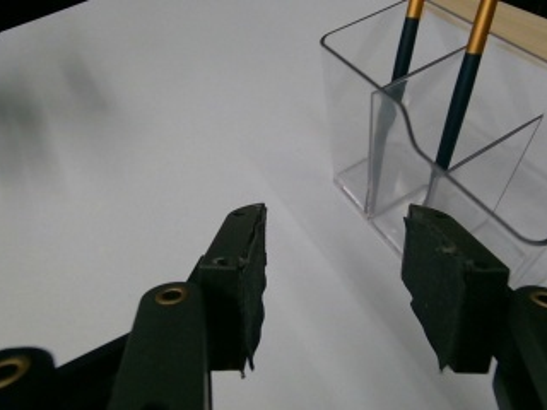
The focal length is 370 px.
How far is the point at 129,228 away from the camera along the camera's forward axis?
261mm

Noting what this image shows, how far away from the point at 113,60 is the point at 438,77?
353 millimetres

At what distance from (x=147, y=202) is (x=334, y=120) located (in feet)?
0.485

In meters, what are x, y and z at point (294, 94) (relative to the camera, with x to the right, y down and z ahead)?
(0.018, -0.093, 0.313)

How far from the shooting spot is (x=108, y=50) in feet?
1.366

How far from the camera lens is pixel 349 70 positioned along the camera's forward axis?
0.157m

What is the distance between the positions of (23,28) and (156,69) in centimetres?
23.6

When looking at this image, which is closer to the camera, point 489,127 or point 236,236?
point 236,236

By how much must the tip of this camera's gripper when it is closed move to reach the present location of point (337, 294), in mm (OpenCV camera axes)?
(19, 43, 91)

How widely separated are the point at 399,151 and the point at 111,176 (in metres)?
0.228

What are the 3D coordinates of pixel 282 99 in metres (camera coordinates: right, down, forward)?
(0.008, -0.088, 0.312)

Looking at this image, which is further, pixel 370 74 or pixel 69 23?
pixel 69 23

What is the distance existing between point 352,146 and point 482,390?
0.132 meters

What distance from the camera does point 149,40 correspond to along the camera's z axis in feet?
1.362

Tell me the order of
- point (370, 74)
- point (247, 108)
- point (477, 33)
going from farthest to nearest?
1. point (247, 108)
2. point (370, 74)
3. point (477, 33)

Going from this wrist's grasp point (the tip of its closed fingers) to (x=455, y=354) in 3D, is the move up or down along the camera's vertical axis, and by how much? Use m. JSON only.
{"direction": "down", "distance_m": 0.023}

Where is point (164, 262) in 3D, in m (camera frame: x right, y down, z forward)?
(-0.068, 0.036, 0.238)

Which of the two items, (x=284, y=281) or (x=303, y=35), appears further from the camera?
(x=303, y=35)

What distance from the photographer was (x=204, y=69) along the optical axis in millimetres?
363

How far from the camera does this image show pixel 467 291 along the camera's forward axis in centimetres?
6.7

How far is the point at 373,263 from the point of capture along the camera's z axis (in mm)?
209

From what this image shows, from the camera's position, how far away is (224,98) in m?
0.329

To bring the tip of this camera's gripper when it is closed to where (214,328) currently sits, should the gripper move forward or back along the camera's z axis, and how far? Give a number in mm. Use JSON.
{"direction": "back", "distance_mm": 37}

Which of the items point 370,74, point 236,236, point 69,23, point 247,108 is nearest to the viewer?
point 236,236

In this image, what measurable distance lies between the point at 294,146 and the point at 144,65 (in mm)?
207

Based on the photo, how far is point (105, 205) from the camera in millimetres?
279

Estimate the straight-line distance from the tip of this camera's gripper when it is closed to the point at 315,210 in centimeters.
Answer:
12.8
